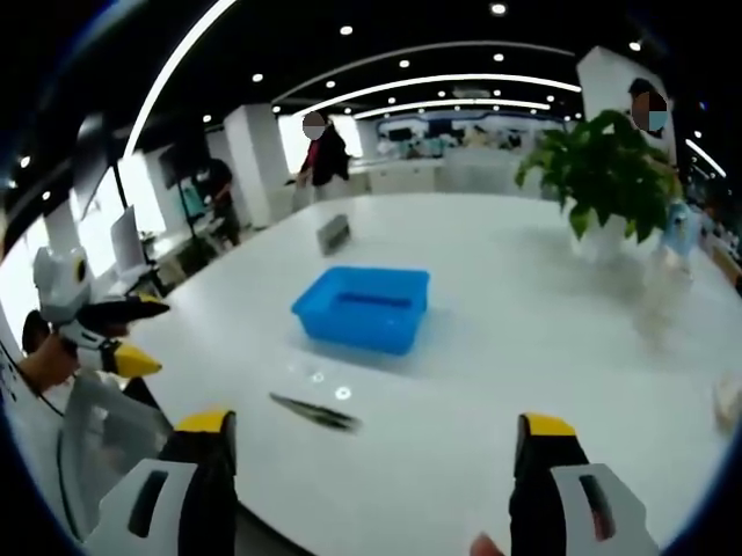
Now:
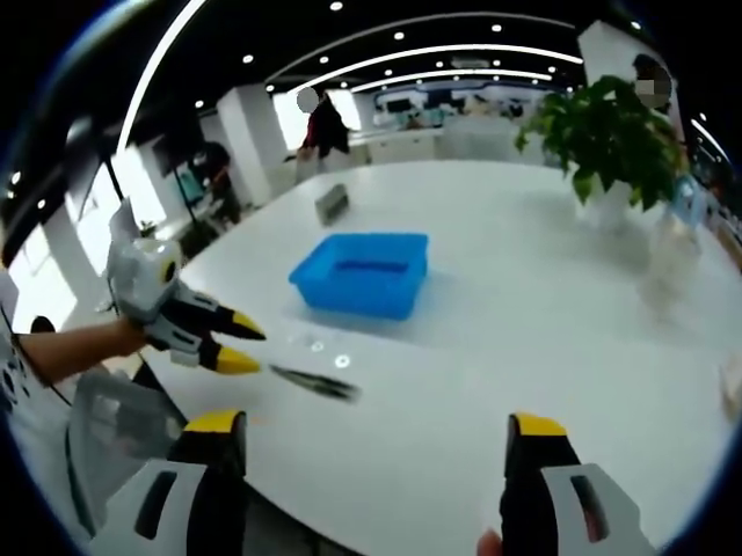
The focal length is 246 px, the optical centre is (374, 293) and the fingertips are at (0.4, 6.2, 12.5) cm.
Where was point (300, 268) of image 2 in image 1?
[302, 299]
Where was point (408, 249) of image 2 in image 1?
[410, 285]
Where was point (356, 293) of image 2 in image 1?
[359, 328]
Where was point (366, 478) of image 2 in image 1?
[366, 505]
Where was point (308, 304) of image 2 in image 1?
[310, 335]
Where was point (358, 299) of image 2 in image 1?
[360, 333]
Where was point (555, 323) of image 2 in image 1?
[551, 356]
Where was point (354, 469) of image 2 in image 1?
[353, 496]
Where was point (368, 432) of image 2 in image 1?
[368, 462]
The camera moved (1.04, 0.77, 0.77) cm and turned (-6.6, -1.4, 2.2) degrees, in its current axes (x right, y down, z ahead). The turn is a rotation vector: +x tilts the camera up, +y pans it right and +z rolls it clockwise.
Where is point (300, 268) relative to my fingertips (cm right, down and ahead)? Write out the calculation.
Same point in image 1: (302, 299)
Lens distortion: small
With the camera's turn undone = (302, 299) rotated by (6.6, 1.4, -2.2) degrees = (308, 273)
Shift in x = 308 - 300 = 8 px, too small to triangulate
Estimated depth ≈ 34.4 cm
Right of the camera ≈ -10.7 cm
Down from the camera ≈ -3.7 cm
From the fingertips = (right, down, depth) - fingertips = (-10.7, -3.7, 34.4) - (0.4, 6.2, 12.5) = (-11.1, -9.9, 21.9) cm
Between the fingers? no
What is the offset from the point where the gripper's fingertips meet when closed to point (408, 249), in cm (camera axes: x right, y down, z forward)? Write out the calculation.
Same point in image 1: (410, 285)
Lens distortion: small
With the camera's turn undone = (410, 285) rotated by (6.6, 1.4, -2.2) degrees = (416, 255)
Shift in x = 416 - 408 = 8 px, too small to triangulate
Estimated depth ≈ 35.3 cm
Right of the camera ≈ 5.0 cm
Down from the camera ≈ -6.5 cm
From the fingertips = (right, down, depth) - fingertips = (5.0, -6.5, 35.3) - (0.4, 6.2, 12.5) = (4.6, -12.7, 22.8) cm
Between the fingers? no
